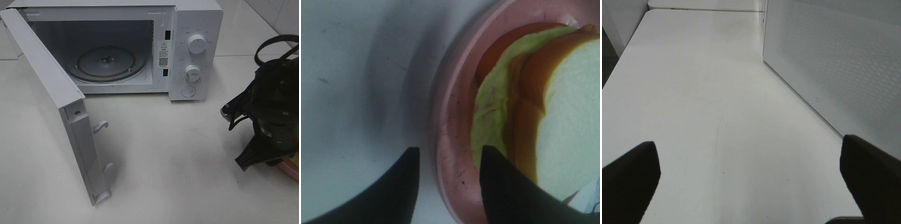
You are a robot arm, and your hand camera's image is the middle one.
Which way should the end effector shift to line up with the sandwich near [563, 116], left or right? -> Right
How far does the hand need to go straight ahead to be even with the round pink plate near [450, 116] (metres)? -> 0.049 m
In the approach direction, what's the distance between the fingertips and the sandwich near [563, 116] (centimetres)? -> 4.3 cm
